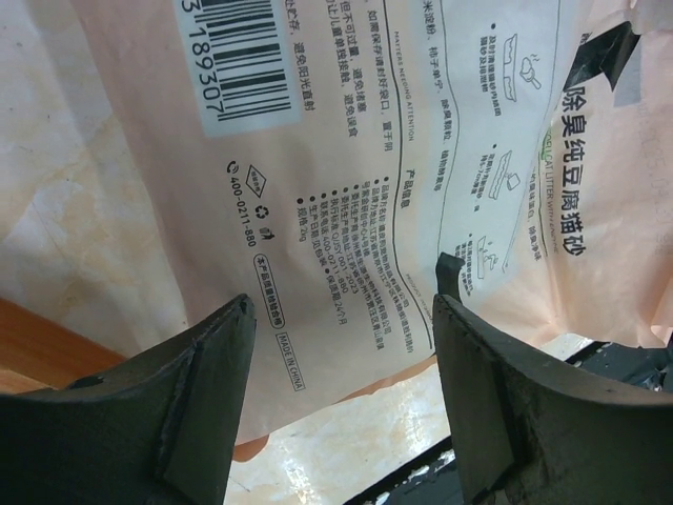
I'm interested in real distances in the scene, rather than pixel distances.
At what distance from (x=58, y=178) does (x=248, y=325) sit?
104 mm

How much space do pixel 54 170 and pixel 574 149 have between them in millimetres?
246

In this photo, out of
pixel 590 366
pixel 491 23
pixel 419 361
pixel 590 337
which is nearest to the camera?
pixel 491 23

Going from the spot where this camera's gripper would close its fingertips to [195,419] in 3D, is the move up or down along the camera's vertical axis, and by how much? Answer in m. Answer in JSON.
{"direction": "down", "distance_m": 0.018}

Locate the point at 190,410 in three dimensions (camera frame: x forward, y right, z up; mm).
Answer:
(88, -33, -34)

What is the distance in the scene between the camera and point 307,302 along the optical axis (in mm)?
156

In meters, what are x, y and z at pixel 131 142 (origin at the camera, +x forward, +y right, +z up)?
(0.143, -0.074, 0.039)

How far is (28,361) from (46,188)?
0.226 ft

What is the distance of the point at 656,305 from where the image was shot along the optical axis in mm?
208

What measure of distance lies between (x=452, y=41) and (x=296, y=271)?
0.331 feet

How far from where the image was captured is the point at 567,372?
8.0 centimetres

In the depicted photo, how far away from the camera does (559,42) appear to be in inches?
6.43

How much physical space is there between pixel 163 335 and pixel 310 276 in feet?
0.302

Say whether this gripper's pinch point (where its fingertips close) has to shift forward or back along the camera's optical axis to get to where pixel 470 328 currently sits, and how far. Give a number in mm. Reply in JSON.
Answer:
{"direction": "back", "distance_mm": 41}

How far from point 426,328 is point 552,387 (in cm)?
11.1

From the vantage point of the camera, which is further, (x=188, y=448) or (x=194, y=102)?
(x=194, y=102)

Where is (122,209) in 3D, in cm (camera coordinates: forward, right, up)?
(17.8, -9.6, 1.9)

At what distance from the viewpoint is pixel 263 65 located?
0.128m

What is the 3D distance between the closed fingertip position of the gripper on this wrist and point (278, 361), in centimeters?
3.8

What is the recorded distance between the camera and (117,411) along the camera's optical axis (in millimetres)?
61

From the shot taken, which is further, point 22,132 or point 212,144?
point 22,132

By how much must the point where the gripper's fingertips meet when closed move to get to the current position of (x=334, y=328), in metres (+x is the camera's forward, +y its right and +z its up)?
(0.013, -0.004, -0.011)

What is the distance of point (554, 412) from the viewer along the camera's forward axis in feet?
0.205

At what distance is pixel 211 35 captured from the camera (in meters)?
0.124

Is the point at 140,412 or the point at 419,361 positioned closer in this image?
the point at 140,412

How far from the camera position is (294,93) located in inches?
5.18

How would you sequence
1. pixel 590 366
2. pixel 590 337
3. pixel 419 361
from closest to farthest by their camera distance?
1. pixel 419 361
2. pixel 590 337
3. pixel 590 366
